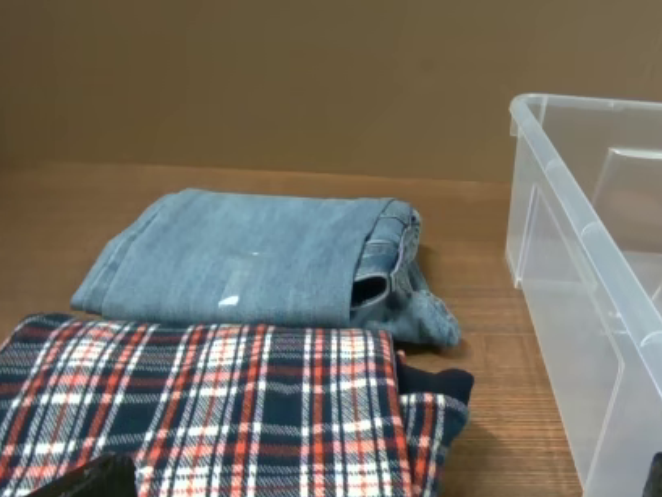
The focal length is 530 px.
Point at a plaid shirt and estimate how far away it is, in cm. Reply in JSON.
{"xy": [251, 412], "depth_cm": 25.5}
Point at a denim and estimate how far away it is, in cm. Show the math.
Position in the image: (222, 258)
Opposite edges: (105, 247), (420, 273)
Apparent size = √((420 - 105)² + (273 - 247)²) = 316 px
Actual size ≈ 22.7 cm
Distance = focal length × actual size / apparent size = 530 × 22.7 / 316 = 38.1 cm
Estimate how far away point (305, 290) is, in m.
0.34
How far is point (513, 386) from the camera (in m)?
0.35
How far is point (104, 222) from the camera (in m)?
0.49
